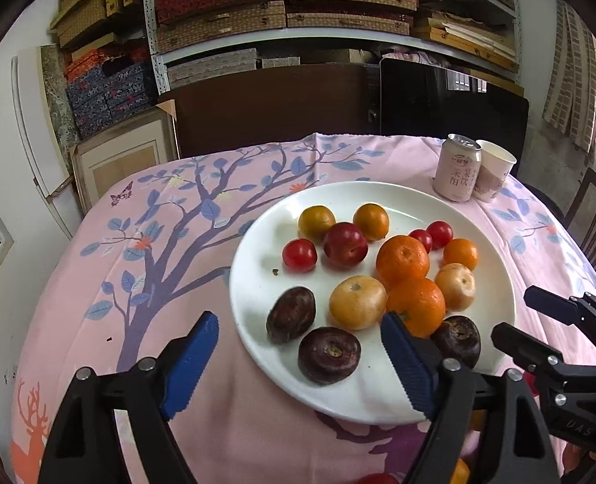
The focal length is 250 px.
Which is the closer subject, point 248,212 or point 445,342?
point 445,342

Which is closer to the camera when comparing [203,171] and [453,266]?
[453,266]

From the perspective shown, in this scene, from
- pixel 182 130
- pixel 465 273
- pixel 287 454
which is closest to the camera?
pixel 287 454

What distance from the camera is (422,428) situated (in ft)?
0.384

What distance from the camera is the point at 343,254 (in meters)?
0.204

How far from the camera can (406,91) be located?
2.561ft

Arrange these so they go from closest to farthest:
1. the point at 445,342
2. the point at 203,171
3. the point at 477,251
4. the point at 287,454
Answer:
the point at 287,454 → the point at 445,342 → the point at 477,251 → the point at 203,171

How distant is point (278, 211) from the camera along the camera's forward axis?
251 millimetres

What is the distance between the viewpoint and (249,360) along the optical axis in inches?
6.58

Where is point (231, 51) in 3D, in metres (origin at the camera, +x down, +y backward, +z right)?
(-0.802, -0.766, -0.275)

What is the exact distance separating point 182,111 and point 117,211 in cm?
72.3

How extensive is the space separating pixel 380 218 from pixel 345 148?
0.250m

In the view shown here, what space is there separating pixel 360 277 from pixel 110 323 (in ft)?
0.813

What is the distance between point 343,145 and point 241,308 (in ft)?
1.241

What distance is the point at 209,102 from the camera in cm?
84.6

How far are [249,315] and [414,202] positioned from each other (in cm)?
22.1

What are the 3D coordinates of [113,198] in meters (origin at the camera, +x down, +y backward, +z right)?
(-0.092, -0.383, -0.368)

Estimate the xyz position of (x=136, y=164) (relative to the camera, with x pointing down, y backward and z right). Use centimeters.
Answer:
(-35.2, -87.7, -71.3)

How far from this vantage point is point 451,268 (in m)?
0.171

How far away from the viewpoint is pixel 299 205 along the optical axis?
0.865ft

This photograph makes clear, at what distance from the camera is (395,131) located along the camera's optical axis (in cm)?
89.9

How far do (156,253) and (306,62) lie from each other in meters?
1.051
